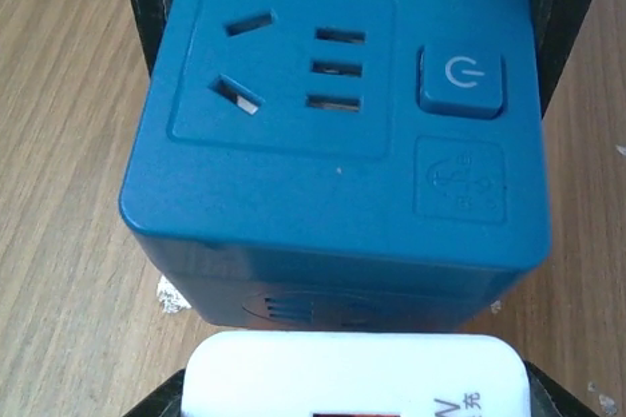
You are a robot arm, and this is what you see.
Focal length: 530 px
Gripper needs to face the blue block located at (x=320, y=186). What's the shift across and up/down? 0.5 cm to the left, then 4.4 cm up.
